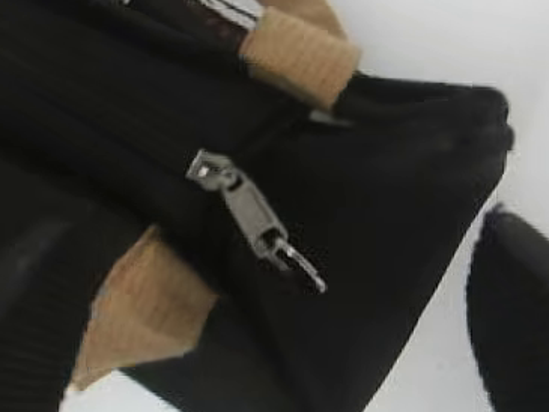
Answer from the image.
Query: Depth-wise, which is further back, the surface at (6, 309) or the surface at (71, 295)? Return JSON.
Result: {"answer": "surface at (71, 295)"}
Query: distance the surface at (6, 309) and the surface at (527, 106)
Give it in centimeters. Return JSON.
Result: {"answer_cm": 27.8}
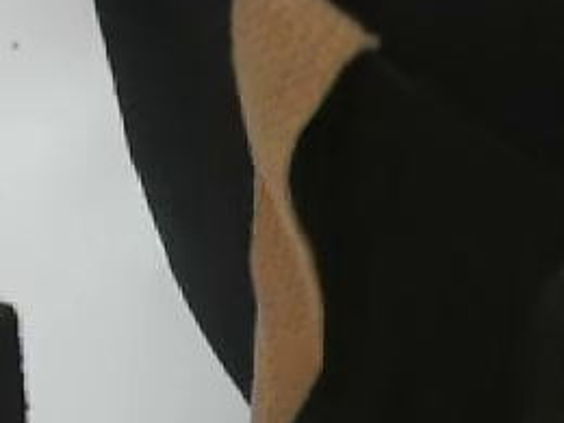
Query: distance the surface at (107, 352) and the surface at (66, 131)
Give it in centimeters. Return JSON.
Result: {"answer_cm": 8.8}
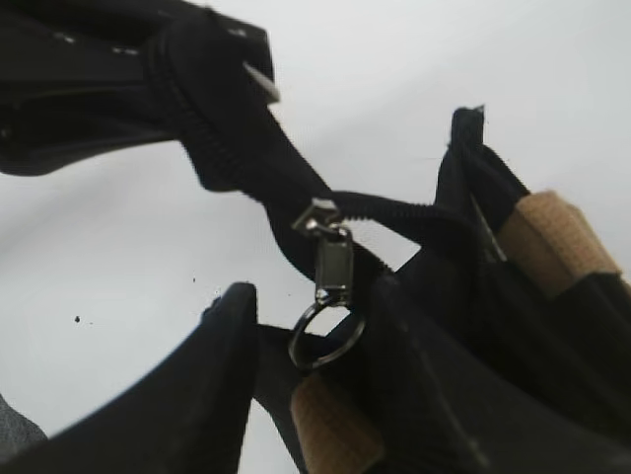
Query: distance the surface at (525, 98) and the surface at (123, 352)
Give it in centimeters. Return JSON.
Result: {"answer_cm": 35.6}
